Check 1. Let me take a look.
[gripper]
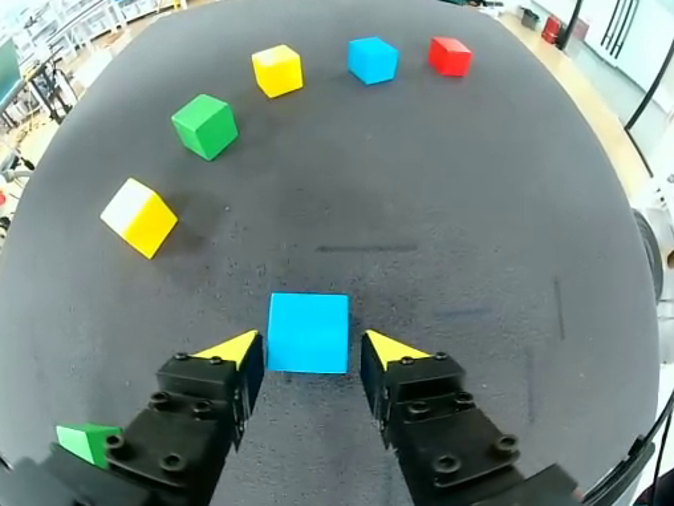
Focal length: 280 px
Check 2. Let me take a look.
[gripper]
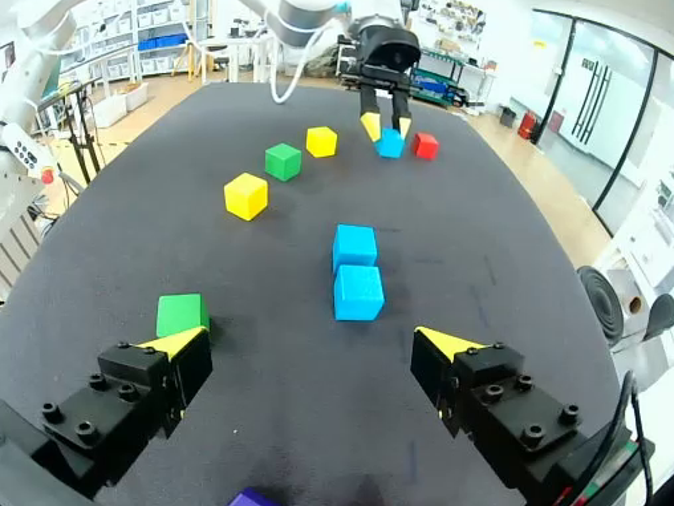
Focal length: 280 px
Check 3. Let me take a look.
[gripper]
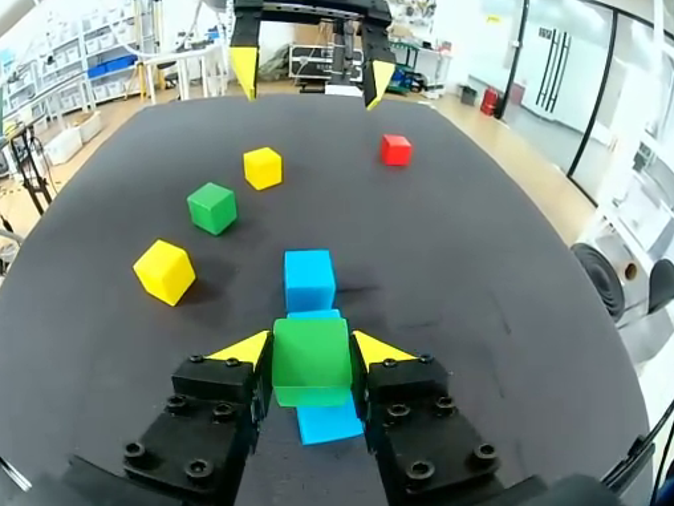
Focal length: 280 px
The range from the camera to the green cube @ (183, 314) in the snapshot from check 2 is 6.0 in.
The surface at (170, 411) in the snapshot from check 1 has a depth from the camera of 2.1 in.
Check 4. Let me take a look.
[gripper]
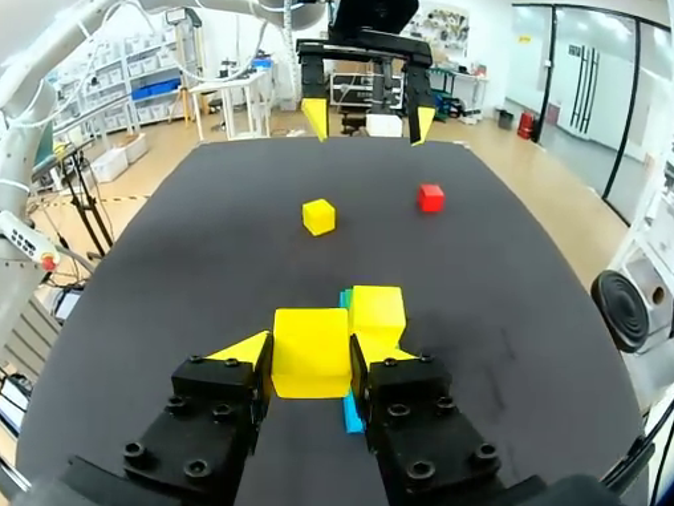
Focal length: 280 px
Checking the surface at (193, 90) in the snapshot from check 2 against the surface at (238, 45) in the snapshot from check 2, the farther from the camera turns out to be the surface at (193, 90) in the snapshot from check 2.
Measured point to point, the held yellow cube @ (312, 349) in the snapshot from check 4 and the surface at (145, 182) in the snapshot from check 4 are 106.9 in apart.
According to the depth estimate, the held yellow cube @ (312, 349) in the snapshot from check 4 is 3.9 in from the camera.
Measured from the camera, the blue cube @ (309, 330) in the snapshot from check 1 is 4.0 in away.
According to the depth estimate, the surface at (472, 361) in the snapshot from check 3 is 6.7 in from the camera.
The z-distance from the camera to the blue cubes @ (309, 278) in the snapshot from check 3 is 6.8 in.
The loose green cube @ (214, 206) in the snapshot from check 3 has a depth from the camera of 8.2 in.
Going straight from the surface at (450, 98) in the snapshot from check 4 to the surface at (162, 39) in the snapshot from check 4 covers 177.5 in.
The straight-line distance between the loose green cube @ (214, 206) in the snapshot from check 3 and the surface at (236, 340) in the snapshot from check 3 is 4.3 in.
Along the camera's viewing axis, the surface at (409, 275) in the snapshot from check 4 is 11.9 in out.
